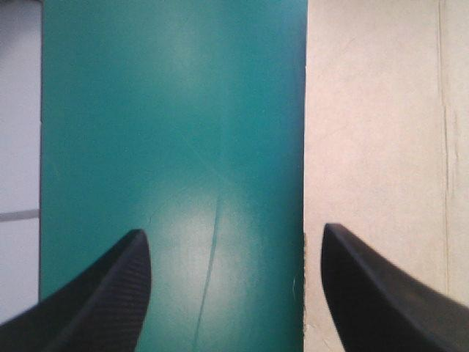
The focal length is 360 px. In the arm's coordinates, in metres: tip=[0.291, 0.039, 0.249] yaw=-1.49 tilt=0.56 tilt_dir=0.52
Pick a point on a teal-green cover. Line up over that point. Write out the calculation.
Teal-green cover: pixel (173, 98)
Where the gripper would land: (292, 226)
Offset right in the picture ≈ -0.106 m
Offset up in the picture ≈ 0.120 m
Picture right, in the arm's axes = (cos(yaw), sin(yaw)) = (cos(-1.49), sin(-1.49)) = (0.081, -0.997)
Picture up, in the arm's axes = (-sin(yaw), cos(yaw)) = (0.997, 0.081)
Move = offset right × picture right + offset up × picture up = -0.106 × (0.081, -0.997) + 0.120 × (0.997, 0.081) = (0.111, 0.115) m
Target = tip + move = (0.291, 0.039) + (0.111, 0.115) = (0.402, 0.154) m
Distance to move = √(0.111² + 0.115²) = 0.160 m
Lined up before moving (within 0.02 m)? 0.160 ≥ 0.02, so no
